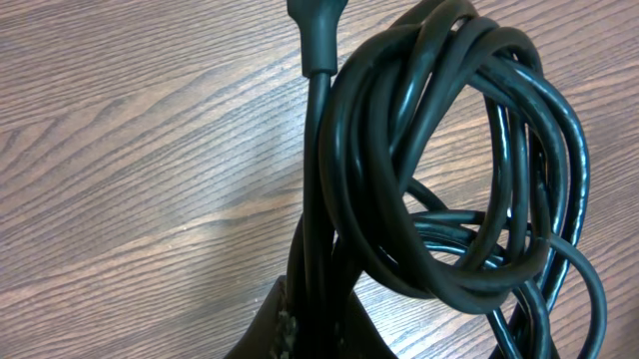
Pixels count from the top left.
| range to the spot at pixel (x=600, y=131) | 32.4 centimeters |
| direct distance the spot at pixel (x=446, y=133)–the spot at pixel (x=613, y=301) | 24.2 centimeters |
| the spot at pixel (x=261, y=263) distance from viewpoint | 28.6 centimeters |
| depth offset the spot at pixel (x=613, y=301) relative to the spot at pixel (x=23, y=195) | 5.8 centimeters |
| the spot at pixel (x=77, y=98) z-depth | 27.1 centimeters |
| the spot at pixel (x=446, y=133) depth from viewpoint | 30.6 centimeters |
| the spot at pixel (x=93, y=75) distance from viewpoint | 27.3 centimeters |
